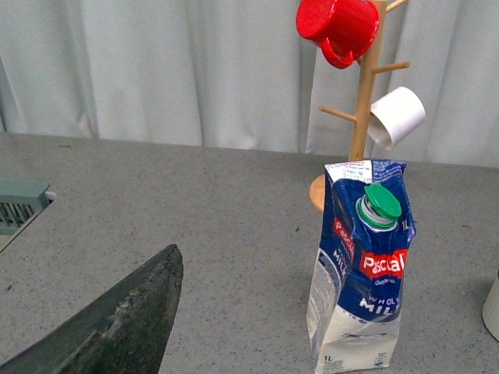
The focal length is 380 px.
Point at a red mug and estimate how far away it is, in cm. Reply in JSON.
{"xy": [337, 20], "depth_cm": 39.9}
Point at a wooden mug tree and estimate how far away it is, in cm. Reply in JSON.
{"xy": [370, 69], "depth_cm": 47.7}
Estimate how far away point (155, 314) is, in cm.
8.5
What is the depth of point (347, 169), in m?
0.291
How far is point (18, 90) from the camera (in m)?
0.678
